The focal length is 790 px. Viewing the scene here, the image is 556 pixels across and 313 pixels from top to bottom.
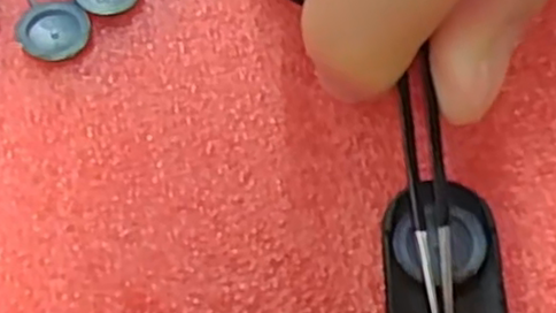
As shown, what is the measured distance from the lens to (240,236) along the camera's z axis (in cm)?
10.3

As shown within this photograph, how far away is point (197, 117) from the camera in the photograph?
0.373 feet

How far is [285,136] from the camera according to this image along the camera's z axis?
111mm

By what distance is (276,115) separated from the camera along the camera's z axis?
0.113m

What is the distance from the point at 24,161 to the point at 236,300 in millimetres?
37

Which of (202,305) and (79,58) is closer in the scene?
(202,305)

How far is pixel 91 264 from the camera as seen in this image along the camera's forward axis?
0.103 metres

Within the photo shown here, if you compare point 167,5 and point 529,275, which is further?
point 167,5

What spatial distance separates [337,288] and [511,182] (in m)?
0.028

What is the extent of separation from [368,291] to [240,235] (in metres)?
0.018

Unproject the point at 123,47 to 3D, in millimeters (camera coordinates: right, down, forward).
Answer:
(-24, -17, 122)

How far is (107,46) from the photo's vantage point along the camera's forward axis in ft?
0.401

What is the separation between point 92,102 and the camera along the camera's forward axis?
11.7cm

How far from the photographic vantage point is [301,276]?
100 millimetres

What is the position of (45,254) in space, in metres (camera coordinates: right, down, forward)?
(-0.030, 0.013, 0.103)

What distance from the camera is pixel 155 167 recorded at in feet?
0.360

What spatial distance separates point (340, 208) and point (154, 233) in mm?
25

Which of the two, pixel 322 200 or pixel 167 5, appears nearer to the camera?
pixel 322 200

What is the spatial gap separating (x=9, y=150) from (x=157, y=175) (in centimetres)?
2.2

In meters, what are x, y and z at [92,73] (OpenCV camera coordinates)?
(-0.028, -0.013, 0.120)

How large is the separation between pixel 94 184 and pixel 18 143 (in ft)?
0.046
